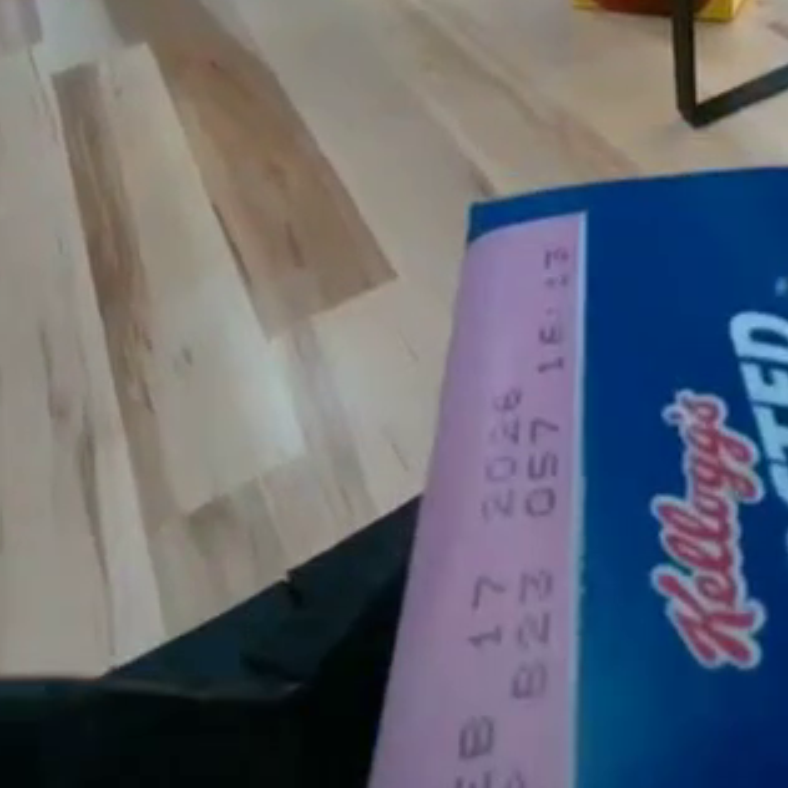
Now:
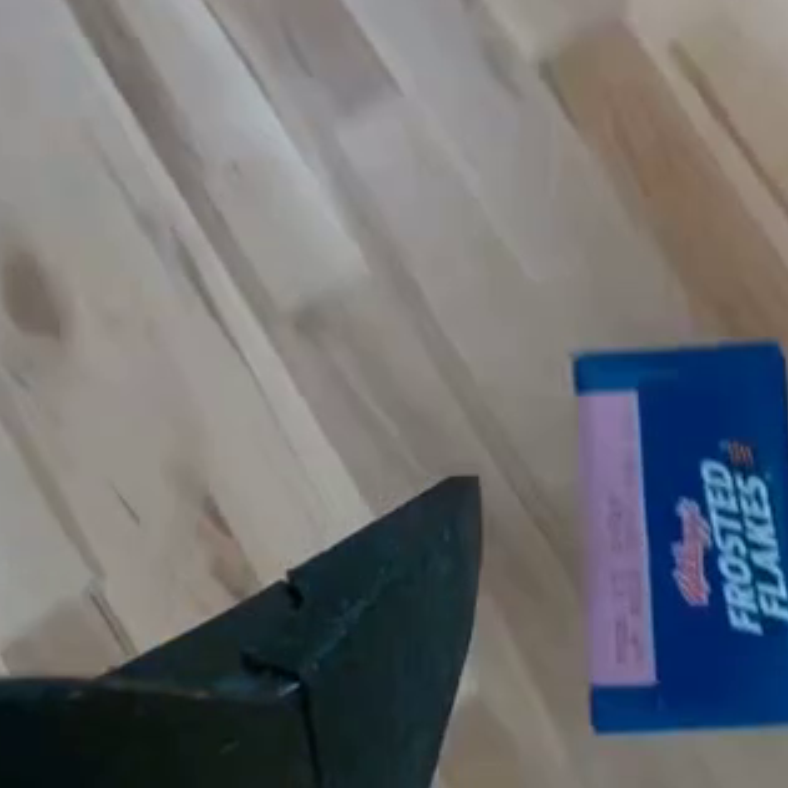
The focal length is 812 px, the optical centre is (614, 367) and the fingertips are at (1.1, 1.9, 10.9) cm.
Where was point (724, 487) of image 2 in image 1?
out of view
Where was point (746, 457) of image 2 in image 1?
out of view
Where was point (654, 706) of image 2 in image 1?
out of view
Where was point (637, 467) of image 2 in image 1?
[572, 335]
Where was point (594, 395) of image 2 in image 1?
[500, 232]
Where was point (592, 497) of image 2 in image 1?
[462, 403]
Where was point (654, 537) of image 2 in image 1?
[604, 482]
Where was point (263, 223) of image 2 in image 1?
[195, 409]
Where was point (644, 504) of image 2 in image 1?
[583, 410]
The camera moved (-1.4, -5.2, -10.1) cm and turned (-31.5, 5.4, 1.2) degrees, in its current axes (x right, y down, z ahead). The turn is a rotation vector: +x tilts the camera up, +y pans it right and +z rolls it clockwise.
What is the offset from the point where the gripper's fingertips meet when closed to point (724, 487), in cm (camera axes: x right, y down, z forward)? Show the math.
Same point in image 1: out of view, so can't triangulate
Depth by eye ≈ 15.3 cm
Right of the camera = (x − centre x) × depth ÷ focal length = (724 − 614) × 15.3 ÷ 812 = 2.1 cm
Down from the camera = (y − centre y) × depth ÷ focal length = (487 − 367) × 15.3 ÷ 812 = 2.3 cm
From the fingertips = (right, down, depth) − fingertips = (2.1, 2.3, 15.3) − (1.1, 1.9, 10.9) = (1.0, 0.4, 4.4) cm
If I closed now, would that point be between the fingertips? no
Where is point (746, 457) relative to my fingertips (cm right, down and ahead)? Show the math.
Same point in image 1: out of view, so can't triangulate
Depth by eye ≈ 15.3 cm
Right of the camera = (x − centre x) × depth ÷ focal length = (746 − 614) × 15.3 ÷ 812 = 2.5 cm
Down from the camera = (y − centre y) × depth ÷ focal length = (457 − 367) × 15.3 ÷ 812 = 1.7 cm
From the fingertips = (right, down, depth) − fingertips = (2.5, 1.7, 15.3) − (1.1, 1.9, 10.9) = (1.4, -0.2, 4.4) cm
If I closed now, would that point be between the fingertips? no
